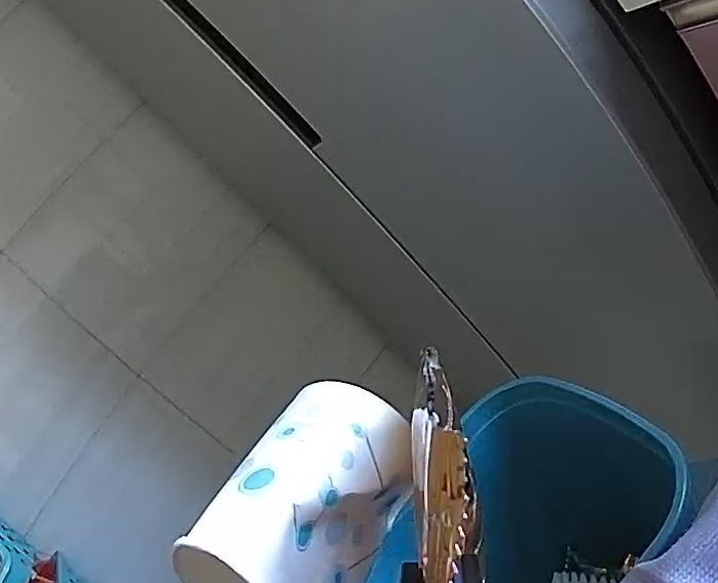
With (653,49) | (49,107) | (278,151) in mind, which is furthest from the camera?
(49,107)

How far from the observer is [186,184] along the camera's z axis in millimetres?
1314

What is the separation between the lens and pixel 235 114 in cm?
103.8

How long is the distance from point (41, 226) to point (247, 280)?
0.466 metres

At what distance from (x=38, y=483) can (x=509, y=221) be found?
1048 millimetres

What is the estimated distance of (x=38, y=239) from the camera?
1190 millimetres

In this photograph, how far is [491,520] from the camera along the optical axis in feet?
1.307

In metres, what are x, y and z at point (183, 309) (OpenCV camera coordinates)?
(-0.372, 0.028, 1.308)

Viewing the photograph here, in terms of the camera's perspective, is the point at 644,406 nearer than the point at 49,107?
Yes

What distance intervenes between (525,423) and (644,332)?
0.423m

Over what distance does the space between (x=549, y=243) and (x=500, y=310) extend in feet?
0.789

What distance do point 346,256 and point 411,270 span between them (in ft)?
0.626

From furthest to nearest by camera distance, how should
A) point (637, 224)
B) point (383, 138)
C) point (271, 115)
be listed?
point (271, 115), point (383, 138), point (637, 224)

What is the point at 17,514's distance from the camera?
1.121 meters

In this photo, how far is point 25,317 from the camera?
3.839 ft

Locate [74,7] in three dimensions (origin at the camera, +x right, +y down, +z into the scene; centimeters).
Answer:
(-57.5, -59.7, 109.5)

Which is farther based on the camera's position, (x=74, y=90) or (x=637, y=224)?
(x=74, y=90)

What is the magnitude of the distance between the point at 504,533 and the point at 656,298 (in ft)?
1.272

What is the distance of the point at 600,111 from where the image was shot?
52.4 cm

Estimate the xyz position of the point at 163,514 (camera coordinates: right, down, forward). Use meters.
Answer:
(-0.435, 0.465, 1.265)

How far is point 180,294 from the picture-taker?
130.8 centimetres

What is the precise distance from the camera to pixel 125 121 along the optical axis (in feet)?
4.142

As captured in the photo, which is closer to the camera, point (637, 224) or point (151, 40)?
point (637, 224)
